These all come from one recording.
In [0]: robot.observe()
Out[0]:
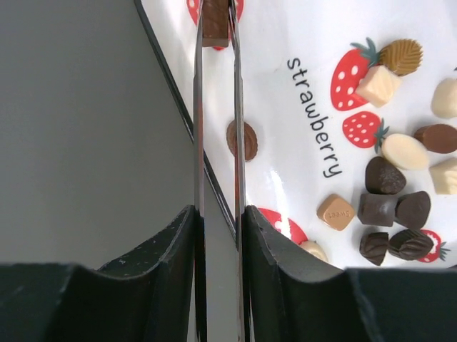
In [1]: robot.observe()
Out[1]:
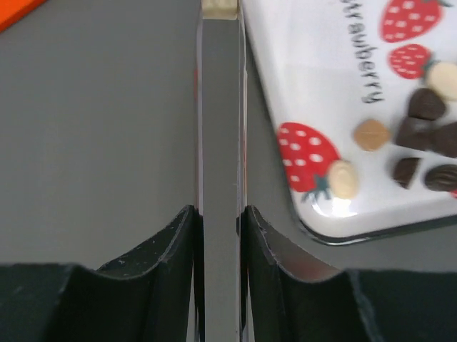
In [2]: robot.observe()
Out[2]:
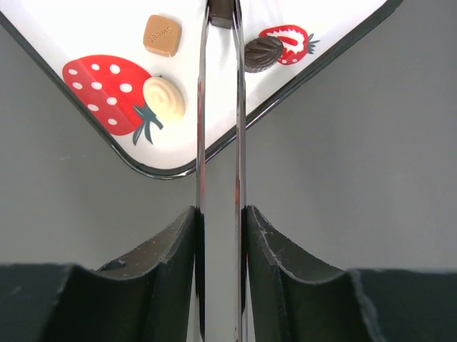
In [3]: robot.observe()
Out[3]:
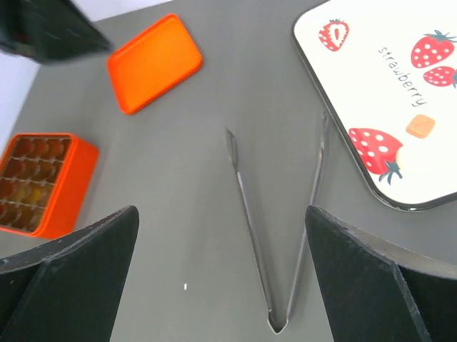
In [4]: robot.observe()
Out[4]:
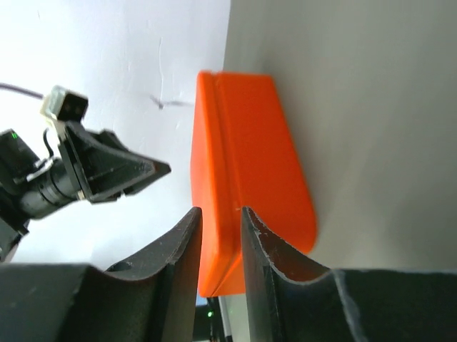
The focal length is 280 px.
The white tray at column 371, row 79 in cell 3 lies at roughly 38.6 centimetres from the camera.
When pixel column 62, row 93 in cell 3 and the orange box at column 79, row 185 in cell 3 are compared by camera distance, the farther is pixel column 62, row 93 in cell 3.
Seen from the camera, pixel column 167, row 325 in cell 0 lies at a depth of 6.9 centimetres.
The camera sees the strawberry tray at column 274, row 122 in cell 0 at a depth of 23.8 centimetres.
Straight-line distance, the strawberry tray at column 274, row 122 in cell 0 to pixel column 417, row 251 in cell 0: 16.8 centimetres.
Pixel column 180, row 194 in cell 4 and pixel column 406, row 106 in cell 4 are 66.5 centimetres apart.
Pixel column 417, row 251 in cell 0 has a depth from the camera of 24.1 centimetres.
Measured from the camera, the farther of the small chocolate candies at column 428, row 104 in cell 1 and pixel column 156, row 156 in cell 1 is pixel column 156, row 156 in cell 1.
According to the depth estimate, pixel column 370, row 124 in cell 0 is 24.3 centimetres from the camera.
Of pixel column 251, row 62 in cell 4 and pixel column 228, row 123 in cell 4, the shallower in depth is pixel column 228, row 123 in cell 4.
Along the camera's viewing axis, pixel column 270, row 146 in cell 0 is 24.0 centimetres out.
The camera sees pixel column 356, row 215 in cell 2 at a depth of 24.9 centimetres.
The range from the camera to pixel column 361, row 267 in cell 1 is 27.3 centimetres.
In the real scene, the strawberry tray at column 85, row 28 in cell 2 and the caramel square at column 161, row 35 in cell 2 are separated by 6.0 centimetres, point to point.
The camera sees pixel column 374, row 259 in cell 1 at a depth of 27.0 centimetres.
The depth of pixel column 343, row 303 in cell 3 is 10.2 centimetres.
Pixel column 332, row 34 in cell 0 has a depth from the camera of 23.3 centimetres.
